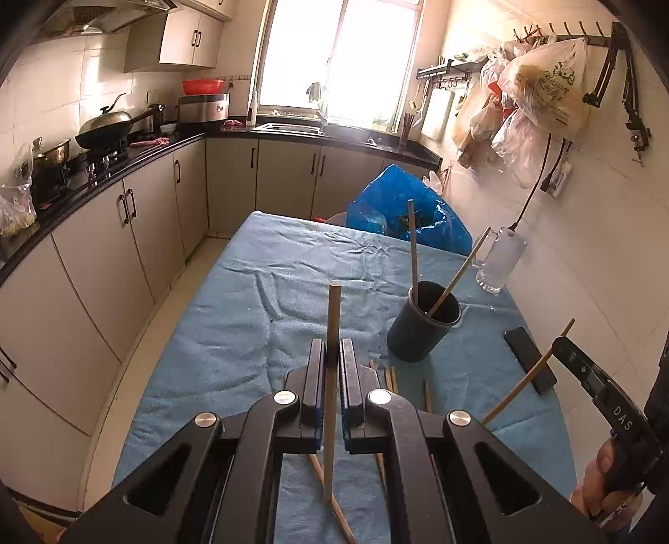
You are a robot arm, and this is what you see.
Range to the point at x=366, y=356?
Around 36.5 centimeters.
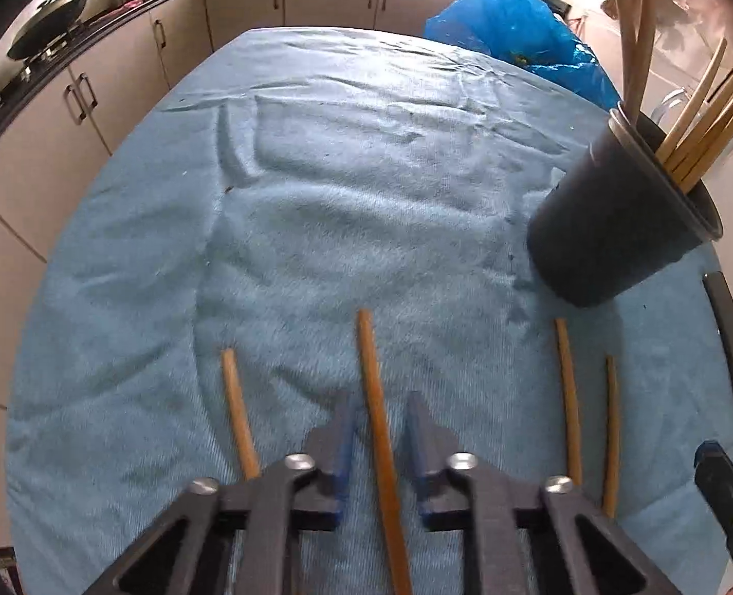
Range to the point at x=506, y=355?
Around 14.2 centimeters.
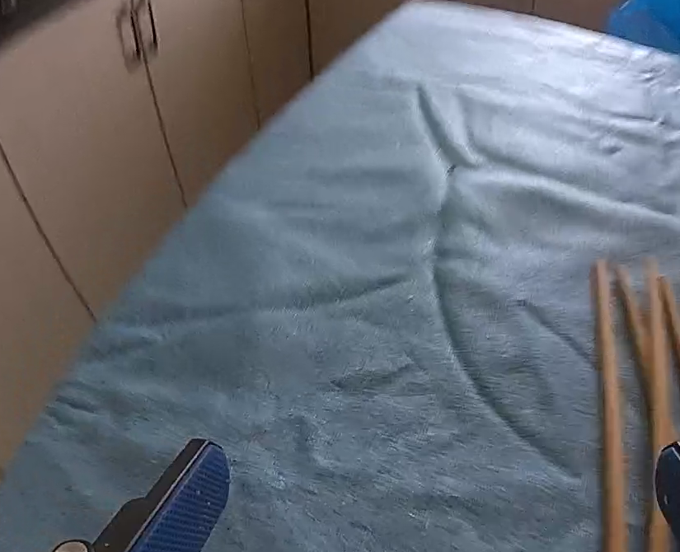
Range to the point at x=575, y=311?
Around 22.4 centimeters.
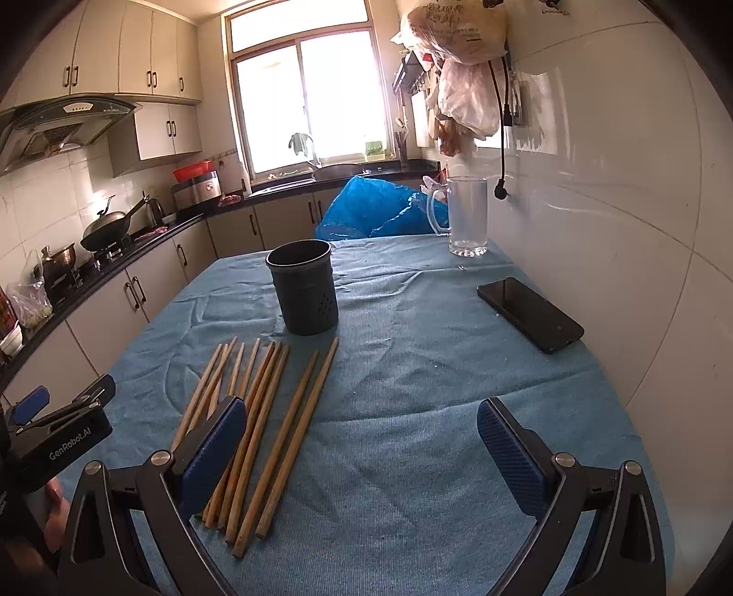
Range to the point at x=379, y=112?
Around 166.6 centimeters.
